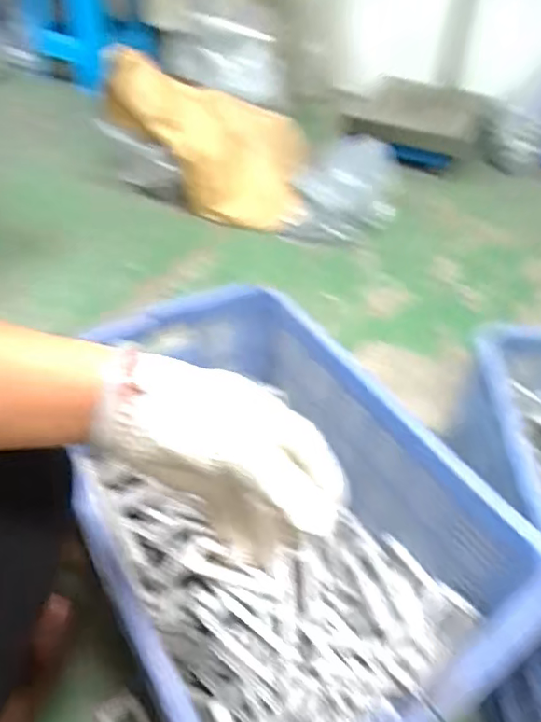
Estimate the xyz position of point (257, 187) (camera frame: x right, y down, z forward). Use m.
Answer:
(-0.034, -0.466, 1.514)

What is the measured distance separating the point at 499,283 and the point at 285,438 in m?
1.153

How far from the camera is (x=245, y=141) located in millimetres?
1440

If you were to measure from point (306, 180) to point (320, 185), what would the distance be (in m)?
0.040

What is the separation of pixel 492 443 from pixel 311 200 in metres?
1.001

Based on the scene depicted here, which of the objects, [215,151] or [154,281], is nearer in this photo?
[154,281]

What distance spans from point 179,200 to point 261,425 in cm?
135.3

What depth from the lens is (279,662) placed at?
608mm

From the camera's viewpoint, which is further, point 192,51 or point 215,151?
point 192,51

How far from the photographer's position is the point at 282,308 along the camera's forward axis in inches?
29.50

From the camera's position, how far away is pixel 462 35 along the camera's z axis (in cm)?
225.9

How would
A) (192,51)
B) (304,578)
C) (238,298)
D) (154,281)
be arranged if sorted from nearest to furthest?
(304,578)
(238,298)
(154,281)
(192,51)

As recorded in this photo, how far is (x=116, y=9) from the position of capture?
2.207 metres

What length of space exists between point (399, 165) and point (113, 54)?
2.785 feet

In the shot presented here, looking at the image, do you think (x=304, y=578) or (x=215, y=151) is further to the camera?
(x=215, y=151)

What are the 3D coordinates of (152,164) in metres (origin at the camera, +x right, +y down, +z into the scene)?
(-0.311, -0.518, 1.480)

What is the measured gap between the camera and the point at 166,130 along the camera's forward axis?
138.1 cm

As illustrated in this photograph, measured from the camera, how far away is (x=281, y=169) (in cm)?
149.7

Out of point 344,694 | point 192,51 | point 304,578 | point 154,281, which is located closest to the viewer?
point 344,694

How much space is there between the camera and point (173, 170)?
1471mm

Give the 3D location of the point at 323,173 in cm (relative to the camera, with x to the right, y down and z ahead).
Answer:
(14.0, -50.0, 149.4)

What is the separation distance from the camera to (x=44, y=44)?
2038mm

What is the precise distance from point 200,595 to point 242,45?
180.2cm
